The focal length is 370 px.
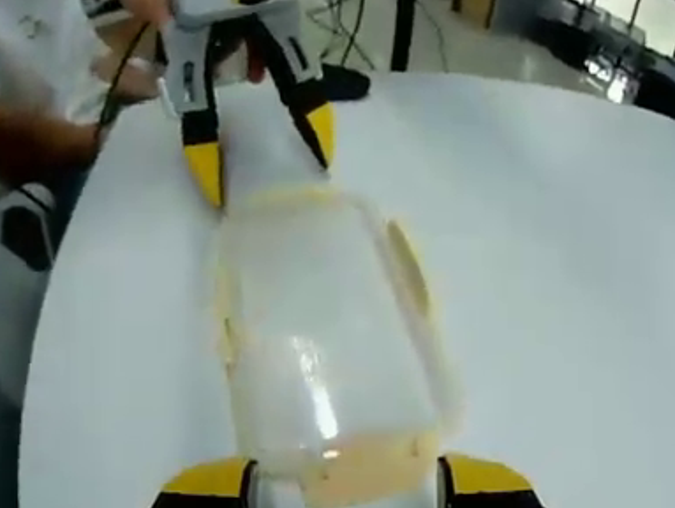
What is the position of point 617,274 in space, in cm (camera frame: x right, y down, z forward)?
(22.6, 1.2, 23.9)

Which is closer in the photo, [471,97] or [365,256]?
[365,256]

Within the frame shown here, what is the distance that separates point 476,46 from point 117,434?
401.6 cm

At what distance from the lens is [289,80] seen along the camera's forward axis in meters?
0.236

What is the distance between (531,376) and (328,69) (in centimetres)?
37.5

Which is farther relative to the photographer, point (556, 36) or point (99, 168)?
point (556, 36)

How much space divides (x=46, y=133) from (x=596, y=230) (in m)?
0.756

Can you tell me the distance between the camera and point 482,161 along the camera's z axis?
1.065 ft

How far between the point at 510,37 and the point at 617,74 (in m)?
1.403

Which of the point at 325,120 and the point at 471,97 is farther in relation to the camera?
the point at 471,97

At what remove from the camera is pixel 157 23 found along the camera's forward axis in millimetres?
190

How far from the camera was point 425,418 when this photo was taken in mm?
168

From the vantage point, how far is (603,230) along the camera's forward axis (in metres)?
0.273

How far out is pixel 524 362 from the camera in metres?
0.189

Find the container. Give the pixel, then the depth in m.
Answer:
(309, 343), 0.195 m

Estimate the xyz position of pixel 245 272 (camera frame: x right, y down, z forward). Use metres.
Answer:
(-0.057, 0.011, 0.226)

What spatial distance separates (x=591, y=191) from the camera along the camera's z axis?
0.313 m

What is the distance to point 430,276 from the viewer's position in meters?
0.230
